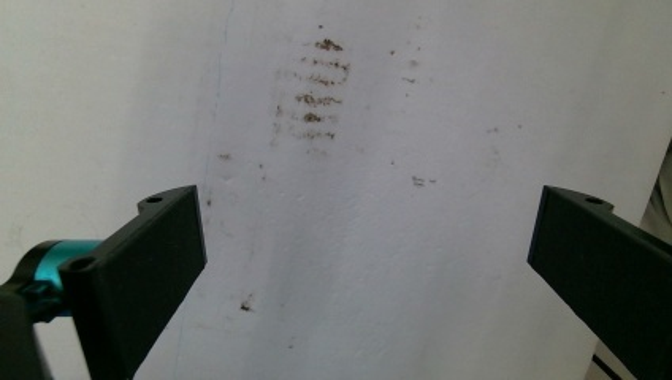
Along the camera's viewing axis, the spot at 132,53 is 207 millimetres out.
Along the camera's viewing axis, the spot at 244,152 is 219 millimetres out.
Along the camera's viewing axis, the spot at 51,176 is 216 millimetres out.
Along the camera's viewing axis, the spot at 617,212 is 237 millimetres out.
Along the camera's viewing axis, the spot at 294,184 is 223 millimetres out.
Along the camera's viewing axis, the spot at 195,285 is 230 millimetres out.
